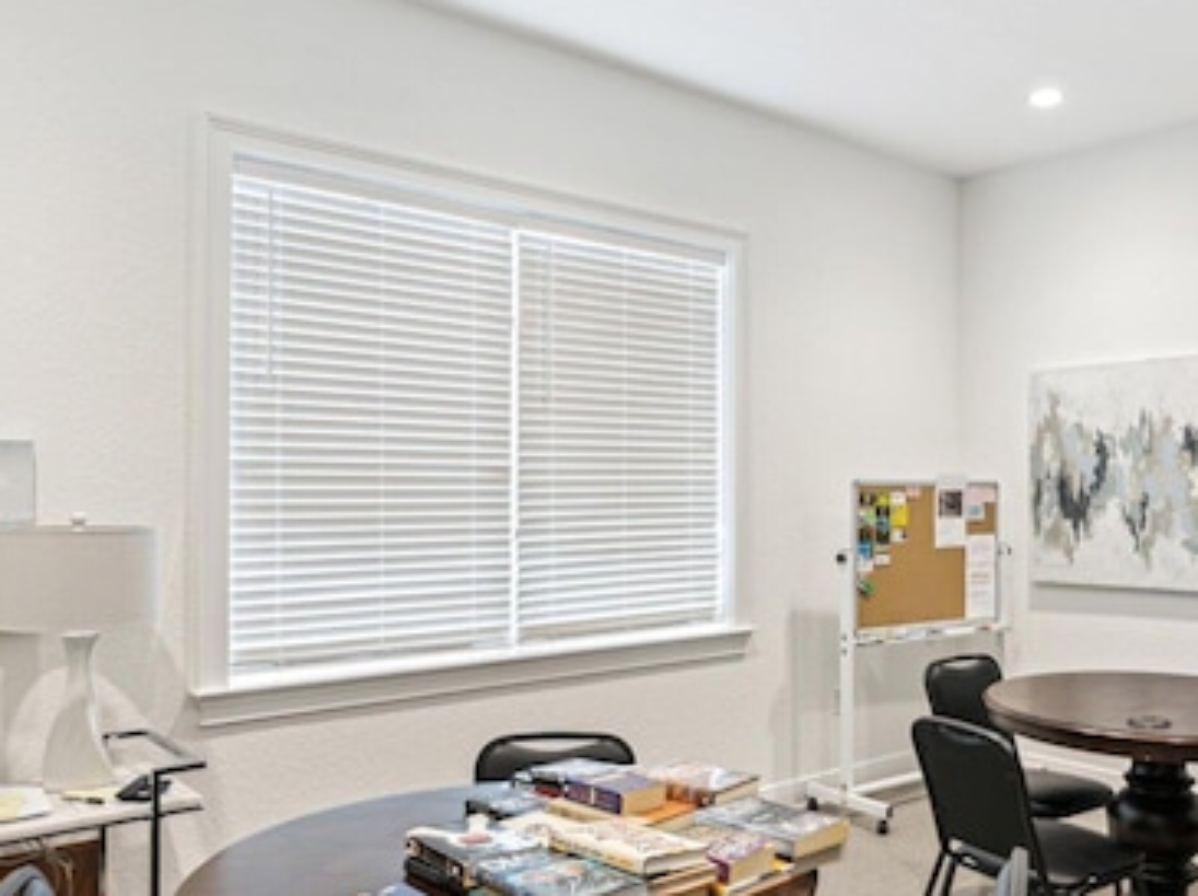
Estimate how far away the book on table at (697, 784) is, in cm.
218.0
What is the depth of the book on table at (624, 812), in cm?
209.2
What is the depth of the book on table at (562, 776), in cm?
230.9
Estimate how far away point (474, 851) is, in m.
1.861
